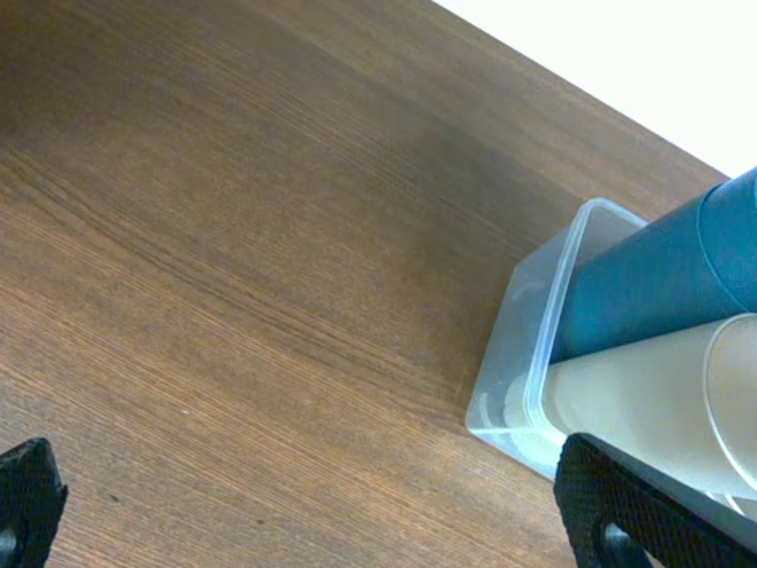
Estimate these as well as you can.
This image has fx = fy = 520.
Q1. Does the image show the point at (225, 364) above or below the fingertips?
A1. above

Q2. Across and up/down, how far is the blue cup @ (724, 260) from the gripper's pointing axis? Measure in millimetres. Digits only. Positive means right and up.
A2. 214, -37

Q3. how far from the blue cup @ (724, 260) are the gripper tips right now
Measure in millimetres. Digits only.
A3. 278

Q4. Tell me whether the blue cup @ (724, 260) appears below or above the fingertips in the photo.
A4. above

